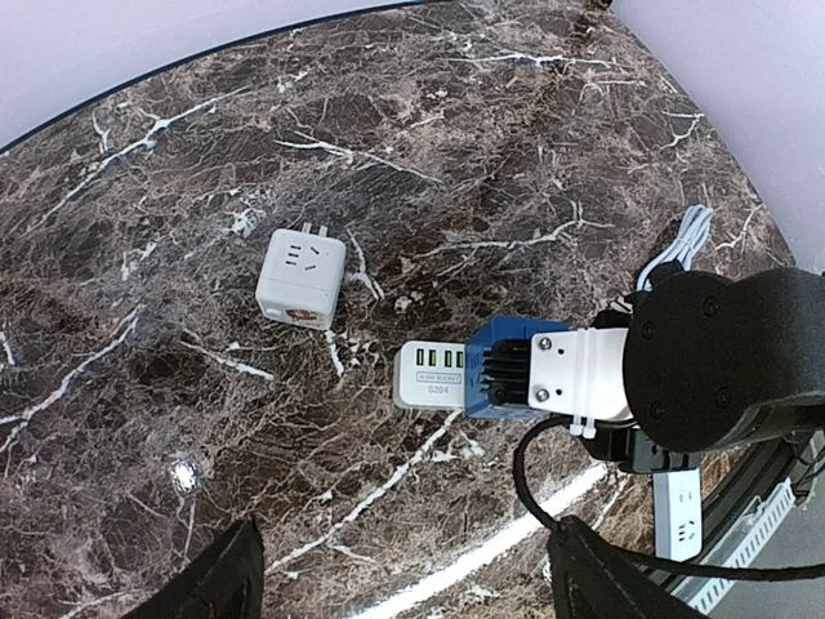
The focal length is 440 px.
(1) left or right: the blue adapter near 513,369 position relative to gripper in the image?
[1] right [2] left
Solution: 1
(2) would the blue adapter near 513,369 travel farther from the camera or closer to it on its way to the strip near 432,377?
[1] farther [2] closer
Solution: 1
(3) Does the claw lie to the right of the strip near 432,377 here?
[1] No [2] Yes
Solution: 1
